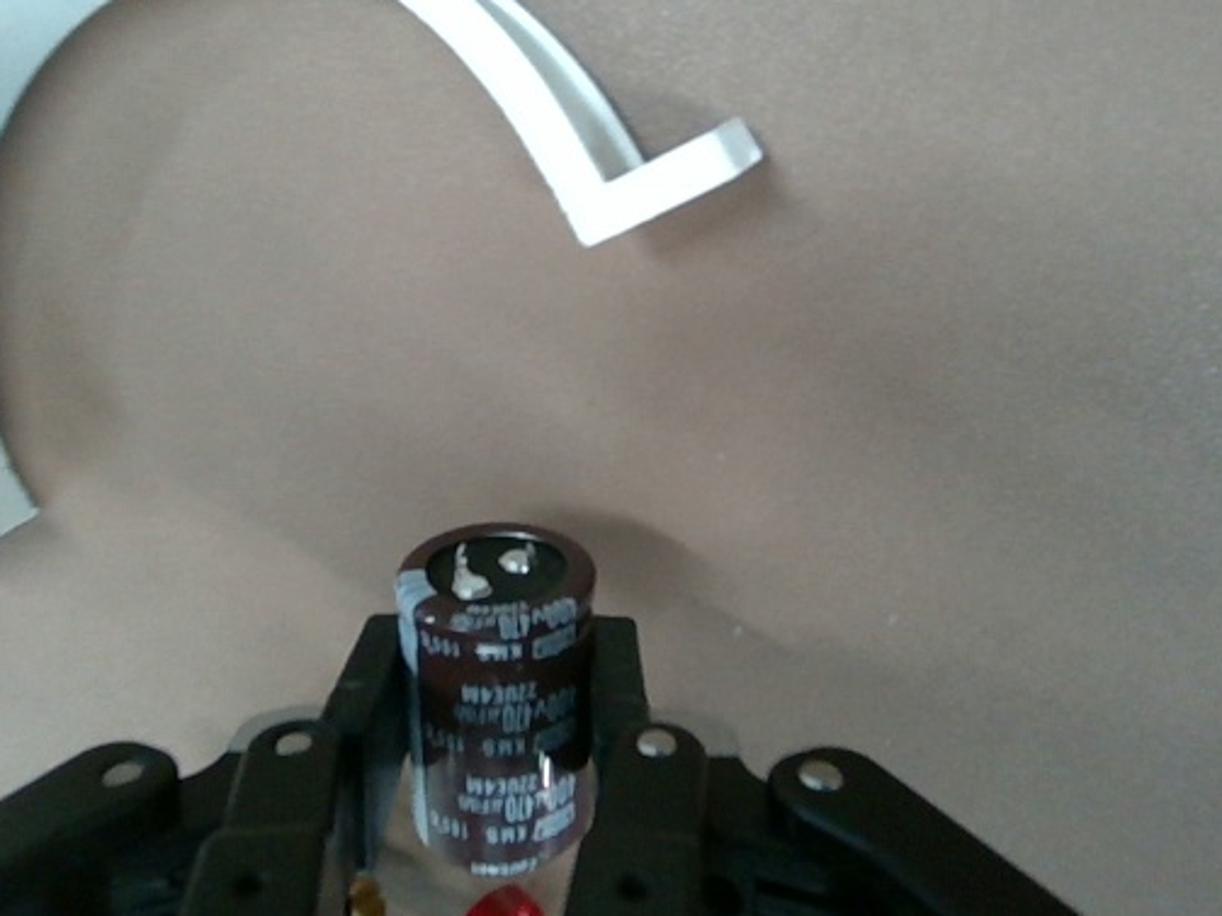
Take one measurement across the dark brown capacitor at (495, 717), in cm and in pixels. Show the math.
Real span ≈ 5.4 cm
Endpoints: (495, 523), (495, 875)
Span in pixels = 875 − 523 = 352 px
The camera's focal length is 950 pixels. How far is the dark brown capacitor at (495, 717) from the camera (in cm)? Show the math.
Depth = focal length × real span ÷ span in pixels = 950 × 5.4 ÷ 352 = 14.6 cm
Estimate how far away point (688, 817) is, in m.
0.099
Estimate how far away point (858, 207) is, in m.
0.153
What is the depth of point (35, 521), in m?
0.213
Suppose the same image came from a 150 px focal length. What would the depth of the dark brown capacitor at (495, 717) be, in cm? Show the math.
Depth = focal length × real span ÷ span in pixels = 150 × 5.4 ÷ 352 = 2.3 cm
